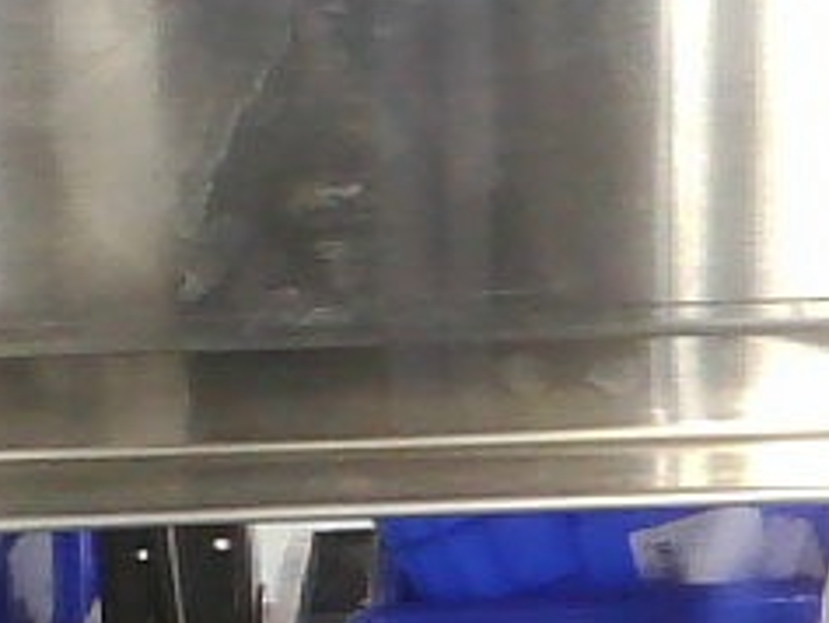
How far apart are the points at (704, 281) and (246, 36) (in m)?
0.083
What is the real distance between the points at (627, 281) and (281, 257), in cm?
5.6
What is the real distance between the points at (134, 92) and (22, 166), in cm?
2.1
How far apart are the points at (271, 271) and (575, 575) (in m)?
0.677
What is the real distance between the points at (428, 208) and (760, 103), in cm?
5.6
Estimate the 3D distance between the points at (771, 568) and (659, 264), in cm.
68.2
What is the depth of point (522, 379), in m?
0.316
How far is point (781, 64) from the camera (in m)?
0.272
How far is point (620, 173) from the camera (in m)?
0.276
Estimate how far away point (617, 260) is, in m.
0.279
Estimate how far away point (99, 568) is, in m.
1.226
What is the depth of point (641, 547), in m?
0.932
